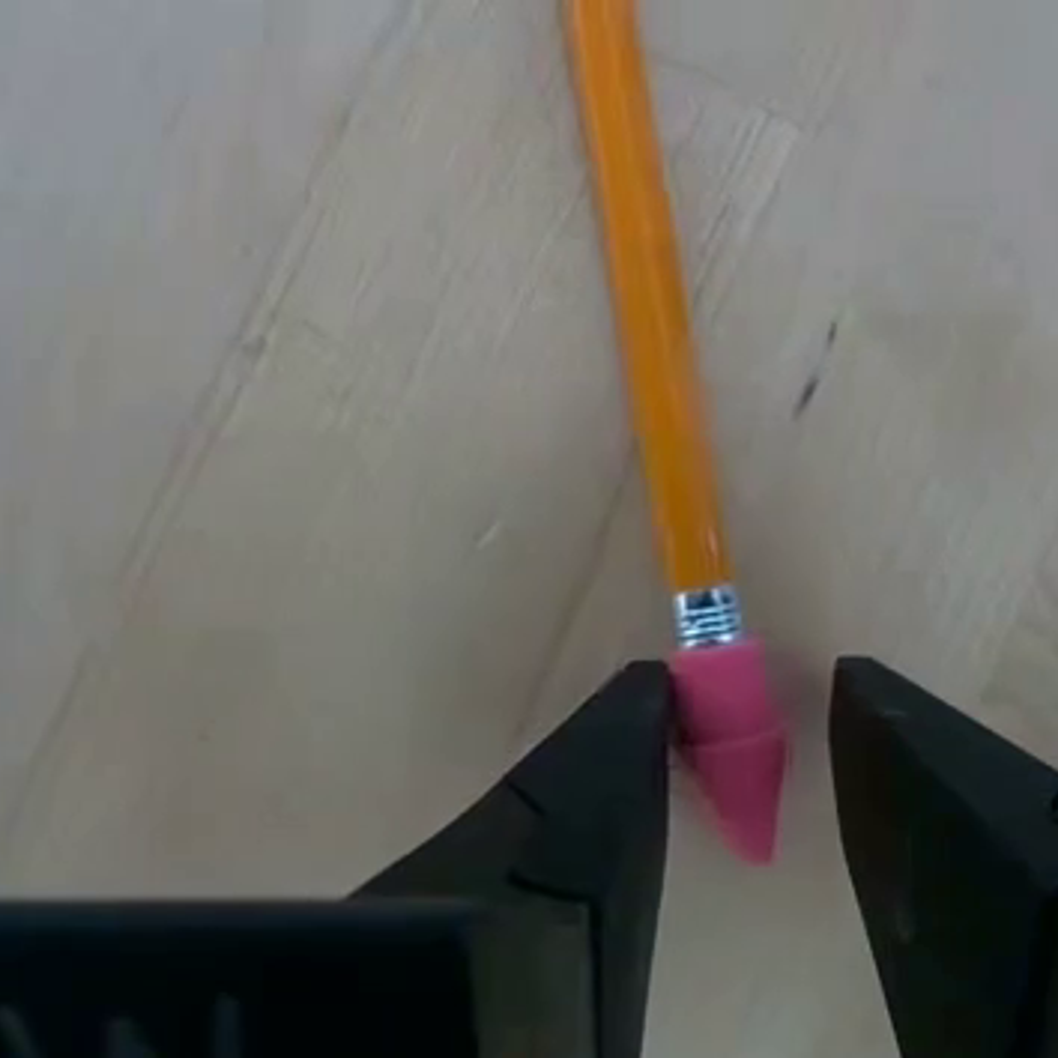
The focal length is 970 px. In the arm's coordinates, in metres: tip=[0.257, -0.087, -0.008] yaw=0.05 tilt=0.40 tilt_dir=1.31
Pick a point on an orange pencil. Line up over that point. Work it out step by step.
Orange pencil: pixel (653, 330)
Where the gripper would land: (743, 717)
Gap right in the picture ~ -0.011 m
Gap up in the picture ~ 0.043 m
Picture right, in the arm's axes = (cos(yaw), sin(yaw)) = (cos(0.05), sin(0.05)) = (0.999, 0.050)
Picture up, in the arm's axes = (-sin(yaw), cos(yaw)) = (-0.050, 0.999)
Move = gap right * picture right + gap up * picture up = -0.011 * (0.999, 0.050) + 0.043 * (-0.050, 0.999) = (-0.013, 0.042) m
New position = tip + move = (0.257, -0.087) + (-0.013, 0.042) = (0.244, -0.045) m
Distance to move = sqrt((-0.013)**2 + 0.042**2) = 0.044 m
Already lined up (within 0.02 m)? 0.044 >= 0.02, so no
